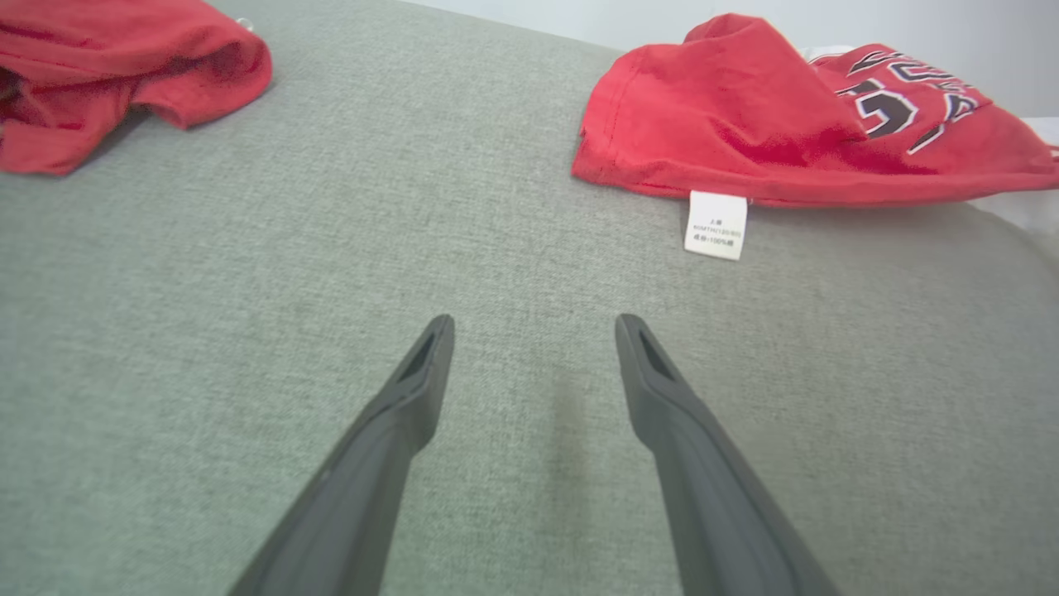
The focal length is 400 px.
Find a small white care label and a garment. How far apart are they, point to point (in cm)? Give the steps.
Small white care label: at (715, 233), depth: about 19.1 cm
Garment: at (855, 129), depth: about 21.2 cm
Difference across the image: about 11.0 cm
Depth difference = 21.2 - 19.1 = 2.1 cm
Straight-line distance = sqrt(difference across the image^2 + depth difference^2) = sqrt(11.0^2 + 2.1^2) = 11.2 cm
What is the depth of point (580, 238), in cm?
17.7
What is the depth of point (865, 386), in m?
0.16
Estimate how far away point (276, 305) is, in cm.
13.9
